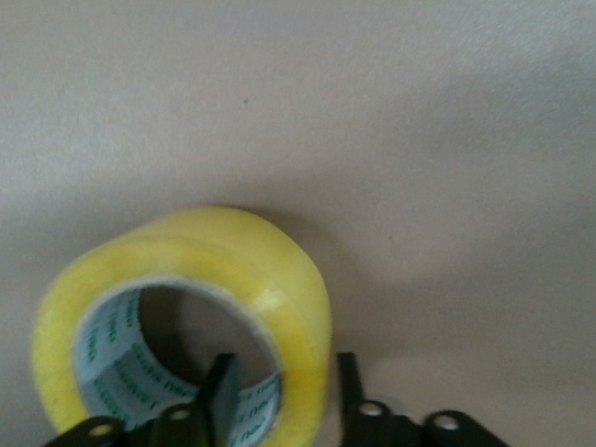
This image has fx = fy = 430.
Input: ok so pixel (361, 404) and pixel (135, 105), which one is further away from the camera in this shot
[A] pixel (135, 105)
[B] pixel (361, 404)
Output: [A]
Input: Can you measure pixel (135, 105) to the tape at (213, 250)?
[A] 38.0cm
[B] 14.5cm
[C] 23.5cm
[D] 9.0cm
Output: [D]
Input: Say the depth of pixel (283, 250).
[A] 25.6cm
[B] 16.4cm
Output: [B]
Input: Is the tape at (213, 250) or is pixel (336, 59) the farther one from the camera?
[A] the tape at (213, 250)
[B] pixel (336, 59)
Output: [B]
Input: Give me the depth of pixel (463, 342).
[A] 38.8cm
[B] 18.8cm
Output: [B]
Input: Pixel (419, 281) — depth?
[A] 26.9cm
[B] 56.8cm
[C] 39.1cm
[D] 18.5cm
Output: [D]
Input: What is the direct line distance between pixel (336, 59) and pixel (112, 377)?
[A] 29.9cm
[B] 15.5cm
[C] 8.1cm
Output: [B]
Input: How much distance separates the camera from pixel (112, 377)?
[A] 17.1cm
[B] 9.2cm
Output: [A]
